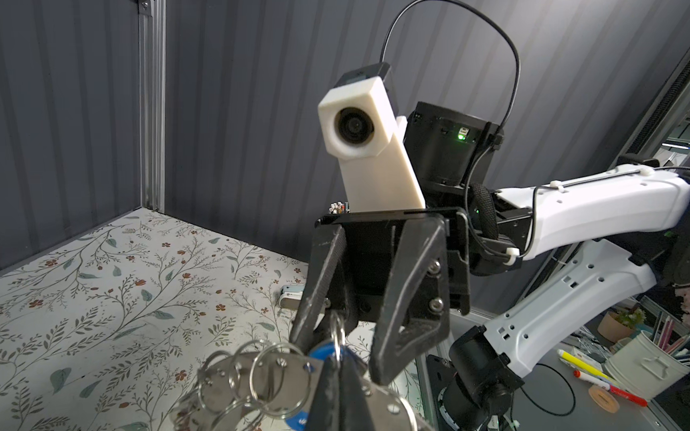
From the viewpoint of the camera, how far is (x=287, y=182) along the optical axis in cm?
66.6

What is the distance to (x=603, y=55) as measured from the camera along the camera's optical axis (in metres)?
0.513

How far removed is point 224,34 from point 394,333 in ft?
2.179

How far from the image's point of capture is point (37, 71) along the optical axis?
1.332 ft

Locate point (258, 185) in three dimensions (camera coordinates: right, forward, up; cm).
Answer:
(-21.9, 67.7, 7.2)

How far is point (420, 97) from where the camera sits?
0.567 m

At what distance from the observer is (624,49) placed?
1.663 feet

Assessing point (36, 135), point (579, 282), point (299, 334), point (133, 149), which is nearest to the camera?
point (299, 334)

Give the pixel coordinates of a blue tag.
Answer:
(321,353)

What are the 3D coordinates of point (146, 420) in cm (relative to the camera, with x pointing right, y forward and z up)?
(-24.0, 31.4, -23.2)

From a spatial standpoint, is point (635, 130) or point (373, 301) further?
point (635, 130)

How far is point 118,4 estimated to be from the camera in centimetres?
49.8

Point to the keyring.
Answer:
(385, 406)

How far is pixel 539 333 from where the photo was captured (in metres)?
0.359

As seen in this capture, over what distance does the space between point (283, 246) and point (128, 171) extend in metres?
0.405

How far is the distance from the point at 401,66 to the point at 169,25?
0.500 metres

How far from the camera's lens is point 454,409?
419mm

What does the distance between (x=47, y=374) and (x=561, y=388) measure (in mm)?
879

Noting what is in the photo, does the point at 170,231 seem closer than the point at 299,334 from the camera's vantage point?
No
